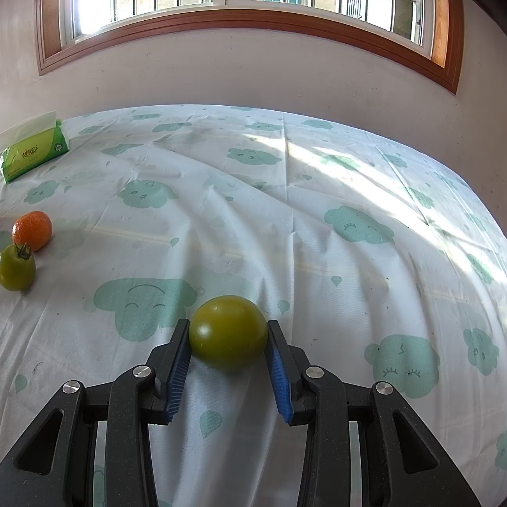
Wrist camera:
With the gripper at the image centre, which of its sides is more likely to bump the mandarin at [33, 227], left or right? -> left
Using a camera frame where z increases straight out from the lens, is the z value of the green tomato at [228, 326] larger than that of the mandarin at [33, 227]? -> no
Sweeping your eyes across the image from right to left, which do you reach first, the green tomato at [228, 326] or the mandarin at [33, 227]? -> the green tomato
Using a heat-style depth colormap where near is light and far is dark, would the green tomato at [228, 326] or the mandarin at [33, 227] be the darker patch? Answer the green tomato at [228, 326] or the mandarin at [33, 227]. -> the mandarin
